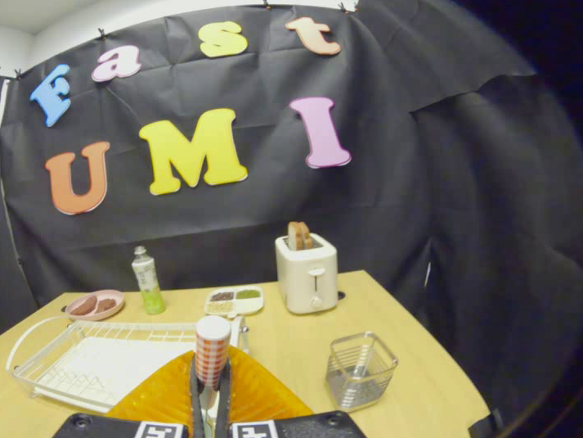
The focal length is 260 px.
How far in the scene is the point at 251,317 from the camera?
58.6 centimetres

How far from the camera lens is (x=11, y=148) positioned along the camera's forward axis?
1.988ft

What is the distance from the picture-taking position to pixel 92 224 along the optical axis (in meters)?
0.759

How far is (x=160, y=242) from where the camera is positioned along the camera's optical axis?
0.820 meters

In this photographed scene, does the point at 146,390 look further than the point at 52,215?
No

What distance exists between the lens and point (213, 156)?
2.752 ft

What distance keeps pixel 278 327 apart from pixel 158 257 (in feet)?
1.785

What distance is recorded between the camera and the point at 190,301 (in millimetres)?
691

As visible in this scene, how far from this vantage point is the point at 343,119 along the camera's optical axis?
2.927 ft

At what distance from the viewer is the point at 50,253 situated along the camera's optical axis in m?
0.703

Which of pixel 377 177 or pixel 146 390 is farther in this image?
pixel 377 177

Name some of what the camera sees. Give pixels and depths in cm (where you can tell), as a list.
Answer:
- wooden table (416, 405)
- white wire dish rack (66, 355)
- small wire basket (360, 371)
- white compartment tray (235, 300): 65.1 cm
- green bottle (147, 280): 58.9 cm
- white toaster (307, 274): 57.2 cm

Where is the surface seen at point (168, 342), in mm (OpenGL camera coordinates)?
(-237, -290, -438)

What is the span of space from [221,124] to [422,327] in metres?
0.883

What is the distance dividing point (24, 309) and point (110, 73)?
1228 mm

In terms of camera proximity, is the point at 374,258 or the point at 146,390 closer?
the point at 146,390

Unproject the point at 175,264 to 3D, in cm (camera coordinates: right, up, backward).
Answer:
(-39.8, -18.1, -83.6)

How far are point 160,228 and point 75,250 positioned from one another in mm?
380
